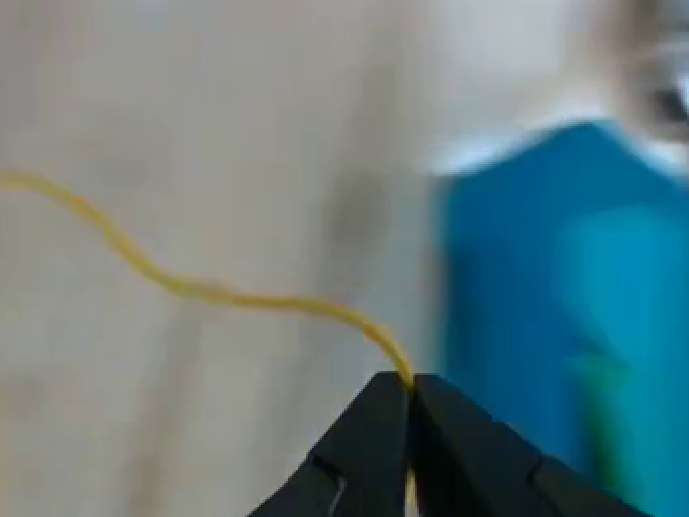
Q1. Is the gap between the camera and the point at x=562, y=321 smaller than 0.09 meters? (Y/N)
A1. N

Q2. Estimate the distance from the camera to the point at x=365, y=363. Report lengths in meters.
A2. ~0.244 meters

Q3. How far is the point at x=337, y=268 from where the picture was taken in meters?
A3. ~0.240 meters

